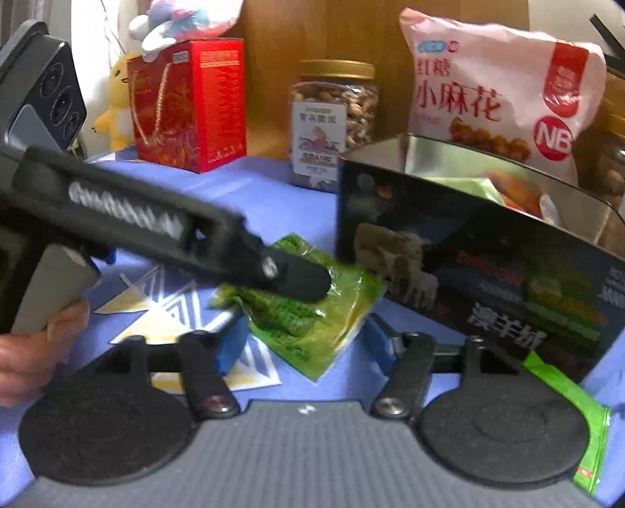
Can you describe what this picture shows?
A gripper reaches toward a green packet on a blue-covered table that also holds snack packages, a jar and boxes, with another black gripper-like device and a hand at the left.
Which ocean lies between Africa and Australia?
The Indian Ocean lies between Africa and Australia.
Would you say the spot at pixel (171,26) or the spot at pixel (217,342) is farther from the camera?
the spot at pixel (171,26)
Figure out whether the spot at pixel (523,72) or the spot at pixel (315,312) is nearer the camera.
the spot at pixel (315,312)
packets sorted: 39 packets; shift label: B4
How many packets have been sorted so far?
39 packets have been sorted.
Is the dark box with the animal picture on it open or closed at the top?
It is open at the top.
What's the range from the camera to the spot at pixel (398,166)?
0.239 metres
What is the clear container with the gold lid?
It is a jar that looks full of nuts or similar small snacks.
In this picture, how far from the camera is the red gift box @ (191,101)?
0.328 metres
